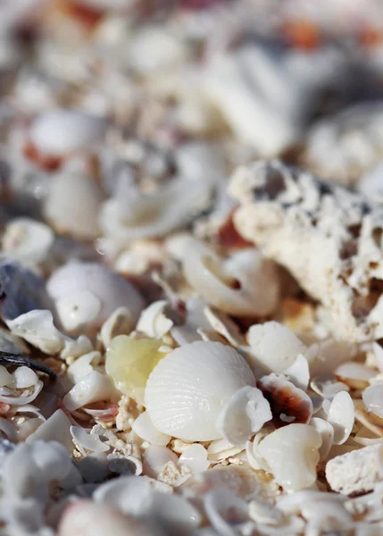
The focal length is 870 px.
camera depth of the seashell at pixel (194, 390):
12 centimetres
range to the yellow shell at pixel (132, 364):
12 centimetres
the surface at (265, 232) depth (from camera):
14 centimetres
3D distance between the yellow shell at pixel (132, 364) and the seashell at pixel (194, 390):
1 centimetre
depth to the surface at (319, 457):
12 centimetres
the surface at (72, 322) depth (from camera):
13 centimetres
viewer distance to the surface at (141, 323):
13 centimetres
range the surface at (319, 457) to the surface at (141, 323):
3 centimetres
